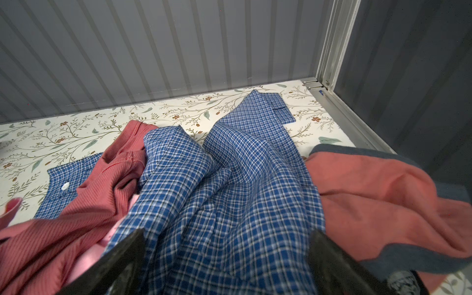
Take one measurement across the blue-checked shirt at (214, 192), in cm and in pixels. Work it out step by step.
Real size: about 14.2 cm
Opposite edges: (140, 192), (317, 192)
Apparent size = 317 - 140 = 177 px
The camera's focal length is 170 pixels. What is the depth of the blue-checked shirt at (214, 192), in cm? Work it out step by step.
Distance from the camera = focal length * real size / apparent size = 170 * 14.2 / 177 = 13.6 cm
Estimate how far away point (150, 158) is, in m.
0.19
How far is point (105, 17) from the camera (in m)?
0.35
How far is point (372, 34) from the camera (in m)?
0.30
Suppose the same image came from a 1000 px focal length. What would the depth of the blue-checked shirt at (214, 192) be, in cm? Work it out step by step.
Distance from the camera = focal length * real size / apparent size = 1000 * 14.2 / 177 = 80.2 cm
